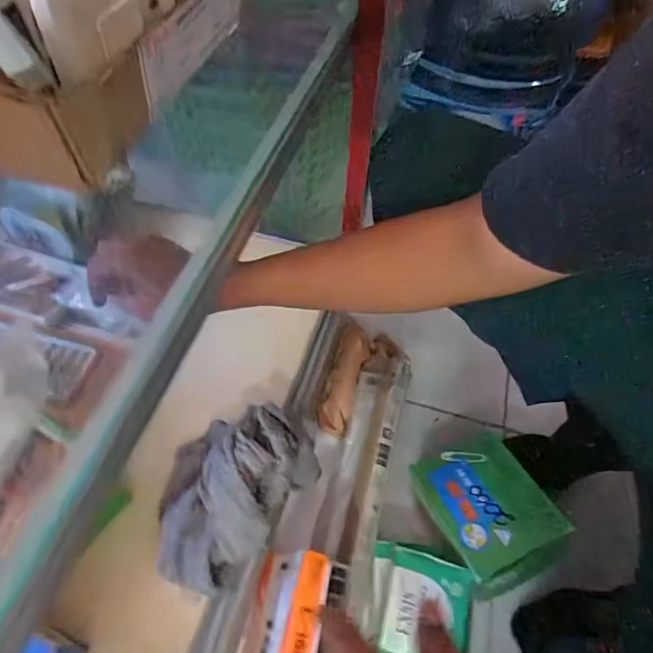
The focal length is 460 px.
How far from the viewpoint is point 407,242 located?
1.135 feet

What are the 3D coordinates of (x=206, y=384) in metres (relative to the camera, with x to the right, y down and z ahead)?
(-0.126, 0.061, 0.481)

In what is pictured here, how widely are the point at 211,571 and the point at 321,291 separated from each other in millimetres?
251

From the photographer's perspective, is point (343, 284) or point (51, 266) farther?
point (51, 266)

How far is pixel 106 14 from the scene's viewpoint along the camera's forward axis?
207mm

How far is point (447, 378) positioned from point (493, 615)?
276 mm

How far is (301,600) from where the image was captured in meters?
0.377

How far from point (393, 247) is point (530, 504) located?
0.984 feet

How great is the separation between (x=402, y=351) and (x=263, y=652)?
37.7 cm

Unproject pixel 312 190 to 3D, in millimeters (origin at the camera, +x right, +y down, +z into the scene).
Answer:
(-20, -196, 657)

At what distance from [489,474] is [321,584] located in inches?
8.23

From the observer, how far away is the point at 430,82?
1.910ft

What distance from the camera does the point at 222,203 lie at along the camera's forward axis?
2.161ft

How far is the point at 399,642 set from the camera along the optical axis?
38.5cm

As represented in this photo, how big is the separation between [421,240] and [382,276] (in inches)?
1.63

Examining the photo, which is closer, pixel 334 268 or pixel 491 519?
pixel 334 268

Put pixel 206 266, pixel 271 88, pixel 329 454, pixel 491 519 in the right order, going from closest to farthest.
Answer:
pixel 206 266
pixel 491 519
pixel 271 88
pixel 329 454

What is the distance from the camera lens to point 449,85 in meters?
0.592

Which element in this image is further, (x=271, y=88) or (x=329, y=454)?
(x=329, y=454)

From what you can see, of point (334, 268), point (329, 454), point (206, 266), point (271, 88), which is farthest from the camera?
point (329, 454)

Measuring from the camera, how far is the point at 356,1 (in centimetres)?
44.3

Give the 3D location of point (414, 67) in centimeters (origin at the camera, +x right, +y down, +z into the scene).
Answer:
(10.8, -31.8, 56.1)

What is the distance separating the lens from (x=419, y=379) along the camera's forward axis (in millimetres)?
622
